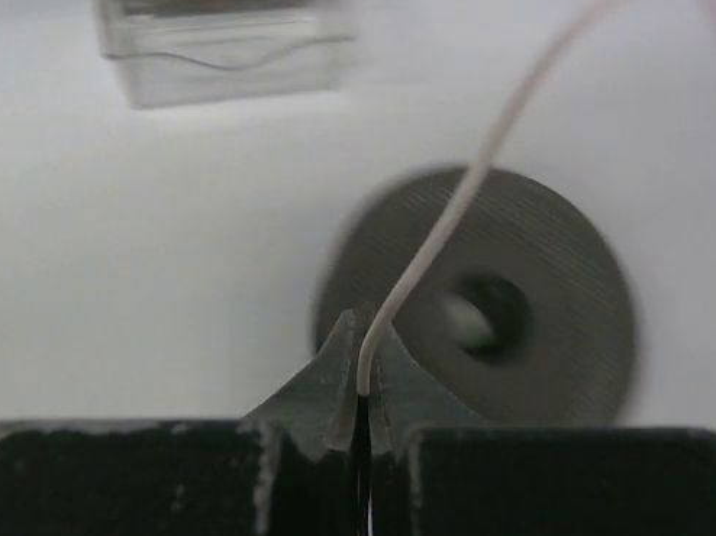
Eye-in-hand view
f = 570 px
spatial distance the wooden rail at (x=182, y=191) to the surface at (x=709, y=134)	wooden rail not found
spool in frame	yes
